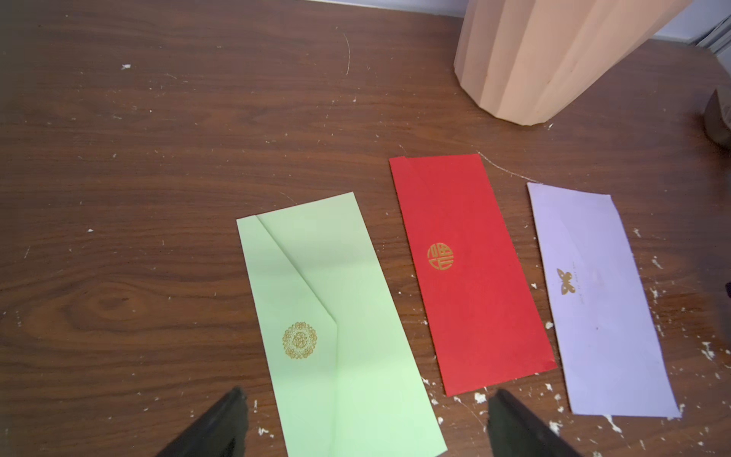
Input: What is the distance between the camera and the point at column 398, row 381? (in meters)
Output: About 0.205 m from the camera.
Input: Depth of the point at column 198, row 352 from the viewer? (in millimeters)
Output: Close to 190 mm.
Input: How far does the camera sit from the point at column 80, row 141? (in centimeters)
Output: Estimated at 22.9 cm.
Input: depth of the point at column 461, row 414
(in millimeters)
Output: About 205 mm from the camera.
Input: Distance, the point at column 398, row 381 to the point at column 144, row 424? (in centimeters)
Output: They're about 17.8 cm apart.
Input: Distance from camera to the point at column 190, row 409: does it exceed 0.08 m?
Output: Yes.
